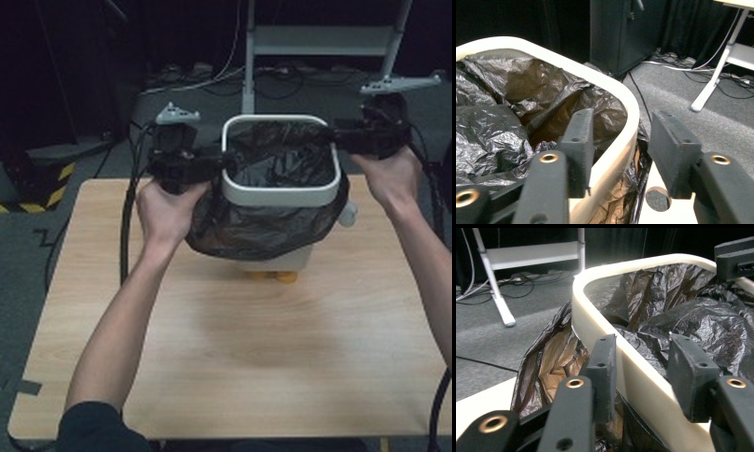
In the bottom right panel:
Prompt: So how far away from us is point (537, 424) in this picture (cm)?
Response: approx. 6.6 centimetres

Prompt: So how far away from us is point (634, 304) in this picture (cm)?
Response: approx. 19.9 centimetres

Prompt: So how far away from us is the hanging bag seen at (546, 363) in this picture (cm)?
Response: approx. 17.2 centimetres

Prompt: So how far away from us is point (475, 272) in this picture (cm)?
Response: approx. 167.0 centimetres

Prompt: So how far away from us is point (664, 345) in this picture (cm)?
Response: approx. 9.8 centimetres

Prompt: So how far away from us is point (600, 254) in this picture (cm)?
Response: approx. 220.1 centimetres

